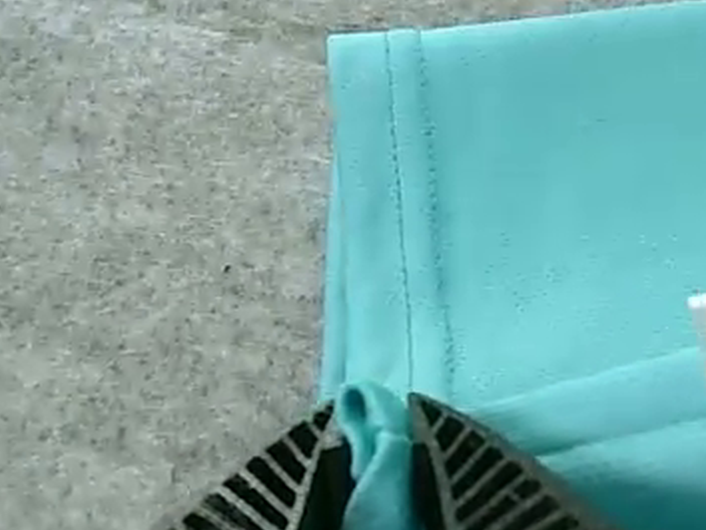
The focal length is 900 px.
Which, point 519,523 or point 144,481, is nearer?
point 519,523

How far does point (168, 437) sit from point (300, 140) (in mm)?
65

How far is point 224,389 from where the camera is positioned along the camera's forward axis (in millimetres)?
175

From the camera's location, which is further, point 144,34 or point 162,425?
point 144,34

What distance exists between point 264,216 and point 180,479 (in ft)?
0.175

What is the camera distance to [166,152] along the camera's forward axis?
0.196 metres

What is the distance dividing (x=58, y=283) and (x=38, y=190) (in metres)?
0.023

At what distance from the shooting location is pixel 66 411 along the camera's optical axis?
0.181 metres

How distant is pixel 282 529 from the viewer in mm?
102

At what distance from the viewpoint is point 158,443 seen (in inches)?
6.88

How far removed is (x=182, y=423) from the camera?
0.175 m

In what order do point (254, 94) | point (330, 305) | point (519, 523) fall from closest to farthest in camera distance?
1. point (519, 523)
2. point (330, 305)
3. point (254, 94)

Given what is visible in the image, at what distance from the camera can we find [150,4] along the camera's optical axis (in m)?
0.212

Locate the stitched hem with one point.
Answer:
(405,206)

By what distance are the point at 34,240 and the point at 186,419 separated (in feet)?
0.173

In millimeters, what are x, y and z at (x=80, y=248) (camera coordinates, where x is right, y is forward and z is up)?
(-56, 192, 4)

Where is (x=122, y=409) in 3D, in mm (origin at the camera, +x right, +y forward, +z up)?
(-44, 178, -28)

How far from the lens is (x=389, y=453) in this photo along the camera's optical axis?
0.392 feet
